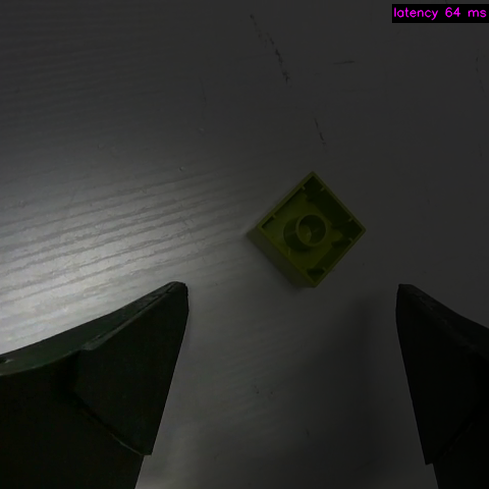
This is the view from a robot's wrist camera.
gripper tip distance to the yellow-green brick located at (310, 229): 2.8 cm
